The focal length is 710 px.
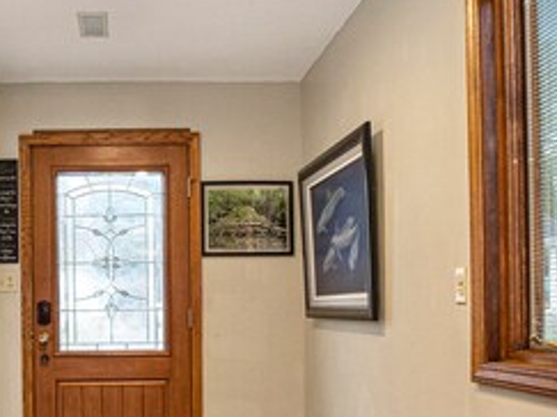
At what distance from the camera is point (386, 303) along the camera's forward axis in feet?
10.1

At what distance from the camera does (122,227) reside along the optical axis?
164 inches

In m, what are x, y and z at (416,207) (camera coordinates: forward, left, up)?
(2.82, -0.49, -0.01)

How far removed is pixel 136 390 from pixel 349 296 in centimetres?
148

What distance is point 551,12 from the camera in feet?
7.56

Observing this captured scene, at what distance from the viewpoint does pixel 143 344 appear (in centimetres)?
411

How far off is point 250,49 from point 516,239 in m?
2.10

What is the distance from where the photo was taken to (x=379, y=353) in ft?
10.2

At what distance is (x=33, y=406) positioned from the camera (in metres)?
3.89

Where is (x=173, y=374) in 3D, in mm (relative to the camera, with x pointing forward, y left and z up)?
(4115, 632, -997)

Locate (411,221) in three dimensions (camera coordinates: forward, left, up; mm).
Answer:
(2855, -480, -64)

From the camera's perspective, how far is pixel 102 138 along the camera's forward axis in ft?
13.7

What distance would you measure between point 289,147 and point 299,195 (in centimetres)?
31

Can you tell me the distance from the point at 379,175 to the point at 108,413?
2109mm

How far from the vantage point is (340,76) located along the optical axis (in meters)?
3.75

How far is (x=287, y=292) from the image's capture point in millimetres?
4323

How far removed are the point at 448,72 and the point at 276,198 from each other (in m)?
1.90

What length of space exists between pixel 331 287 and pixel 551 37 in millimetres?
1725
